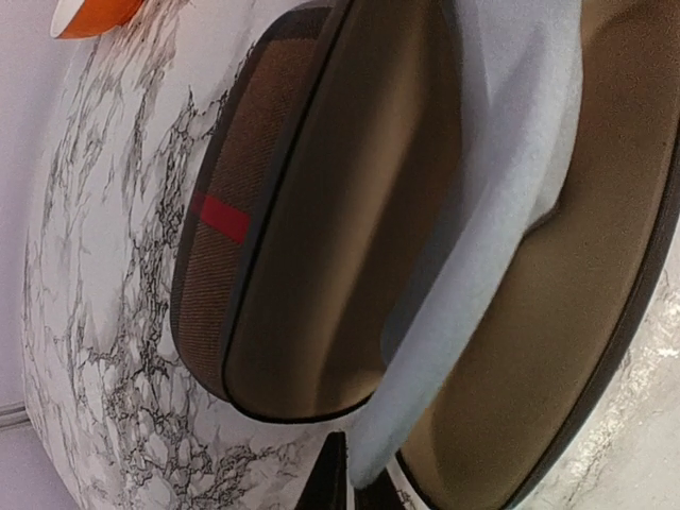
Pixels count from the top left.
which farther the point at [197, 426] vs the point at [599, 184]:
the point at [197, 426]
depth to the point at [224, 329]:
3.4 inches
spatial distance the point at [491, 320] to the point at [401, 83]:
2.7 inches
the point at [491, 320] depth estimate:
3.7 inches
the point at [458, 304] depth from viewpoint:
3.2 inches
